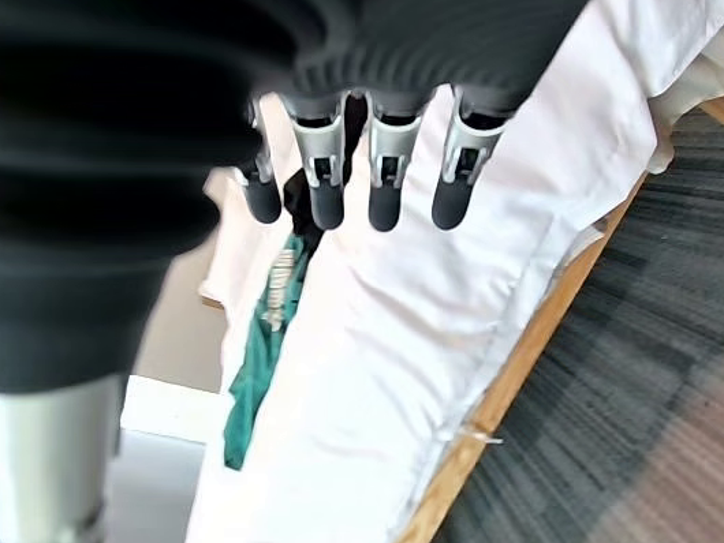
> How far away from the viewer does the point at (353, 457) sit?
0.561 metres from the camera.
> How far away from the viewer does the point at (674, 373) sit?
0.686 metres from the camera.
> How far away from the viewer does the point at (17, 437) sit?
0.064 metres from the camera.
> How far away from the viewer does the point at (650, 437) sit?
0.685 metres from the camera.
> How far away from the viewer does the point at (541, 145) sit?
0.444 metres from the camera.
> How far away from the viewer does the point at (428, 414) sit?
0.543 metres from the camera.
